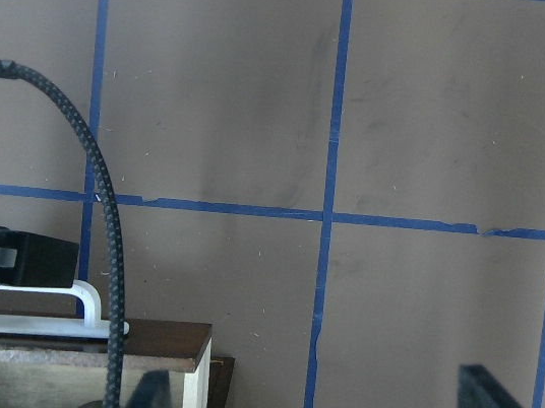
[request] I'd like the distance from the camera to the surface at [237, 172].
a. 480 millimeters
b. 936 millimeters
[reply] a
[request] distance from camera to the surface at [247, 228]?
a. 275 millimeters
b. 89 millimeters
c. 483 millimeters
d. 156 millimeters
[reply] c
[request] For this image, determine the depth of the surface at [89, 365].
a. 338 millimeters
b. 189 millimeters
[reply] a
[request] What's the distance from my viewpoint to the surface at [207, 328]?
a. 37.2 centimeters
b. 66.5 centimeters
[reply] a
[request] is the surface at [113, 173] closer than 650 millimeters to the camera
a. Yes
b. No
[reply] a
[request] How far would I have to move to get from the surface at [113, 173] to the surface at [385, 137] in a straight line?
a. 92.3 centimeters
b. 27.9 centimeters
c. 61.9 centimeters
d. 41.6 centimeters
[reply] b
